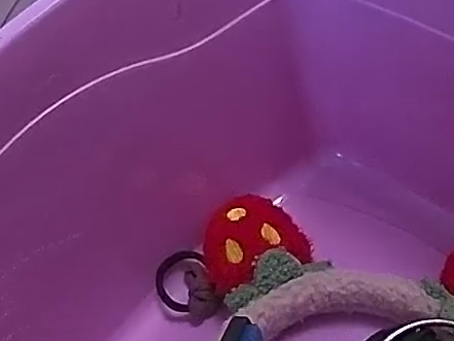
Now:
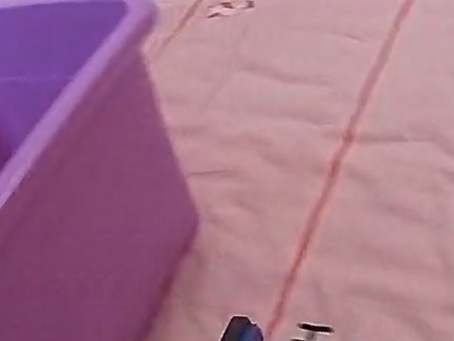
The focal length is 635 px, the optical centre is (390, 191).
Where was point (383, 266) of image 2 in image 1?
out of view
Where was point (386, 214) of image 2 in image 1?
out of view
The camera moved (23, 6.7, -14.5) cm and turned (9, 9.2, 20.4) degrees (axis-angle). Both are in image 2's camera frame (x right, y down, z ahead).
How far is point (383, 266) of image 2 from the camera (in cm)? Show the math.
In image 1: out of view, so can't triangulate
Depth by eye ≈ 41.8 cm
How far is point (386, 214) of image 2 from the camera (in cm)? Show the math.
In image 1: out of view, so can't triangulate
Depth by eye ≈ 44.5 cm
